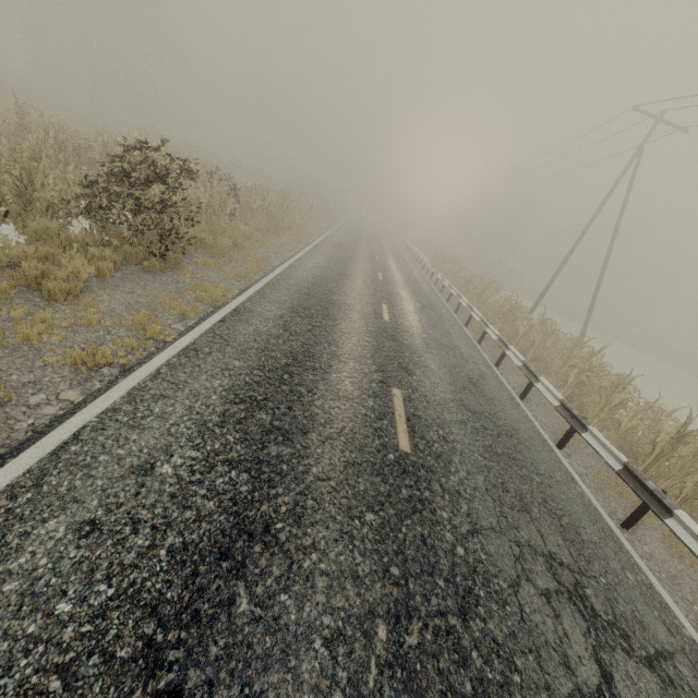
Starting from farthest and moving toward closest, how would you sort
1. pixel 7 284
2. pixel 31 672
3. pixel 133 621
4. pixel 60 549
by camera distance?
1. pixel 7 284
2. pixel 60 549
3. pixel 133 621
4. pixel 31 672

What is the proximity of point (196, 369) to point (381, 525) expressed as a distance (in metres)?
3.19

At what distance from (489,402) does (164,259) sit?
8080 millimetres

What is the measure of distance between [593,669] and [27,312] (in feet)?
25.0

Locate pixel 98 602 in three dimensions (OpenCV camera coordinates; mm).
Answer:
(-1622, 1643, 2262)

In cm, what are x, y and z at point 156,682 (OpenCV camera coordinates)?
(-112, 194, 203)

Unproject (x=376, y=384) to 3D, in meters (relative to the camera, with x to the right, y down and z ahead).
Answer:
(0.51, 0.65, 6.38)

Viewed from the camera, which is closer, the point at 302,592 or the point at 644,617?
the point at 302,592

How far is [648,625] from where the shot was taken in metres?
3.87

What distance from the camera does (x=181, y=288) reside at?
7562 millimetres

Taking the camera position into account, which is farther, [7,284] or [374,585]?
[7,284]

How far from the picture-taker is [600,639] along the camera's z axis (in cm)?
342

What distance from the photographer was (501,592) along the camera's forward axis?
11.3ft

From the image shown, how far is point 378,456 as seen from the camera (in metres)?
4.57

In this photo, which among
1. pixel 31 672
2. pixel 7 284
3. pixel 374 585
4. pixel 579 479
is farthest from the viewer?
pixel 579 479

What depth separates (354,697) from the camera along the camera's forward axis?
7.49 ft

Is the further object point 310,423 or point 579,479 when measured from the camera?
point 579,479

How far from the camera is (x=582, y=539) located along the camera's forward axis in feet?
15.6

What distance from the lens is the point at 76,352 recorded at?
14.2 ft

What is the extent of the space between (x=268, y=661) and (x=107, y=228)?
9.01 metres

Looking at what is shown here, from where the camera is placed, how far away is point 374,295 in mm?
12570
